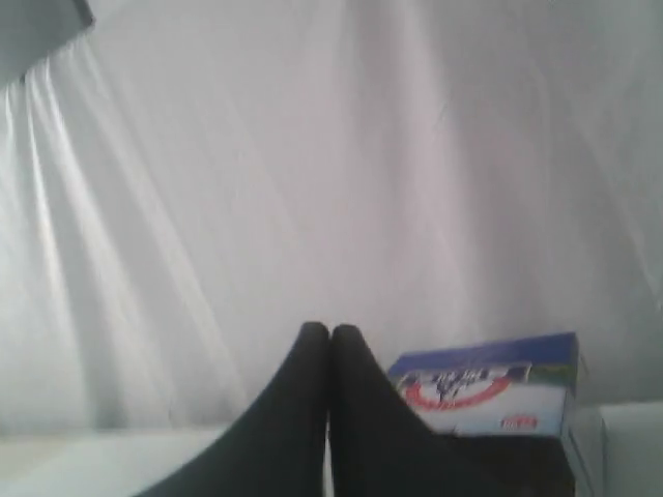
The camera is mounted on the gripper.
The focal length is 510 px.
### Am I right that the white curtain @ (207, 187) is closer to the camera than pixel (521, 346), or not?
No.

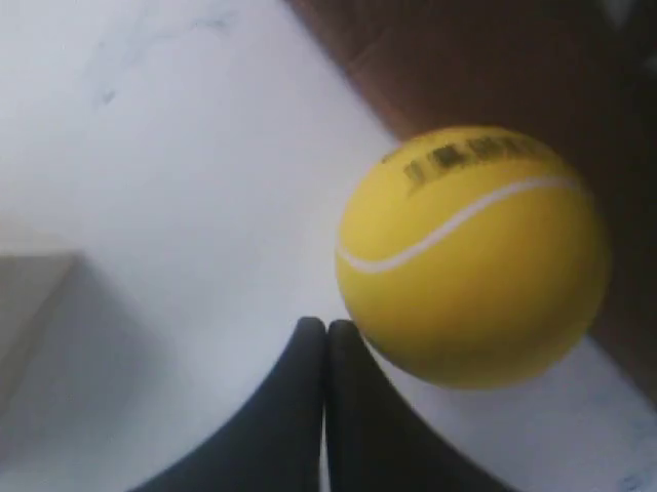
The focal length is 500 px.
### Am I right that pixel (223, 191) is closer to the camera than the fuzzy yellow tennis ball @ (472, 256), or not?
No.

